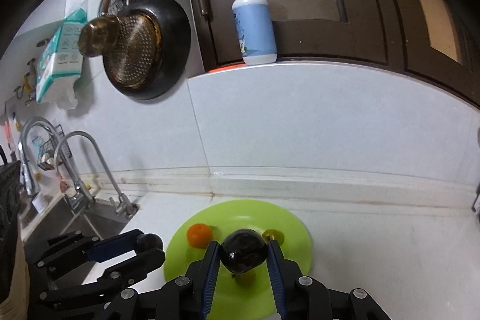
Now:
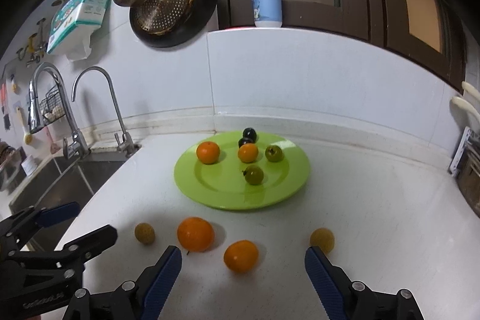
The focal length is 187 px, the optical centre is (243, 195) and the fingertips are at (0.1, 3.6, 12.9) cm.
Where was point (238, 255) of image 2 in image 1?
out of view
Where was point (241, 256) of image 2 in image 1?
out of view
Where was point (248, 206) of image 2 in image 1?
[236, 319]
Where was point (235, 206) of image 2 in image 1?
[223, 318]
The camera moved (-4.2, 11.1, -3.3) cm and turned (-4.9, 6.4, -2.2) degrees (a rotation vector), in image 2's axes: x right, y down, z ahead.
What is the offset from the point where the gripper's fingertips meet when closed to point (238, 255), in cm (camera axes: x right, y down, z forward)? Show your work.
In image 1: out of view, so can't triangulate
Depth ≈ 16.4 cm
Right of the camera ≈ -0.4 cm
Down from the camera ≈ 5.5 cm
From the fingertips = (right, down, depth) - fingertips = (-0.4, 5.5, 16.4) - (0.1, 3.6, 12.9) = (-0.5, 1.9, 3.5) cm
Between the fingers? no
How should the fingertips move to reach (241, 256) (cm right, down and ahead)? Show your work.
In image 1: out of view, so can't triangulate
Depth ≈ 16.4 cm
Right of the camera ≈ -0.1 cm
Down from the camera ≈ 5.6 cm
From the fingertips = (right, down, depth) - fingertips = (-0.1, 5.6, 16.4) - (0.1, 3.6, 12.9) = (-0.2, 2.0, 3.5) cm
Between the fingers? no
